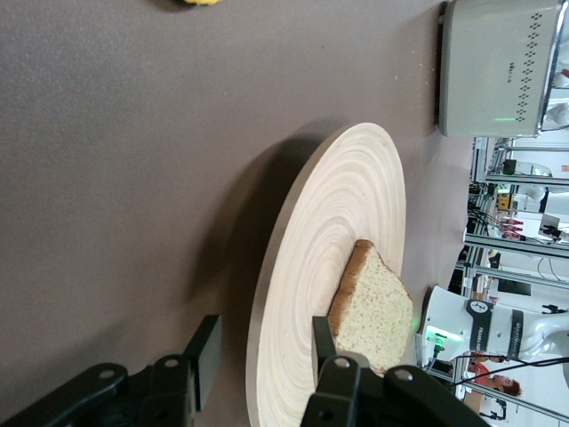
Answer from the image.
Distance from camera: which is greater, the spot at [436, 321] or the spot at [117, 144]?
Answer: the spot at [436, 321]
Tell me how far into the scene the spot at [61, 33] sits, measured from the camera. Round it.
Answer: 13 centimeters
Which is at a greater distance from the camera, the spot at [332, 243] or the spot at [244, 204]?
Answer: the spot at [332, 243]
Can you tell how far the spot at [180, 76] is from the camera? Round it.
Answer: 18 centimeters
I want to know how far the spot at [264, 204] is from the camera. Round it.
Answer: 25 centimeters
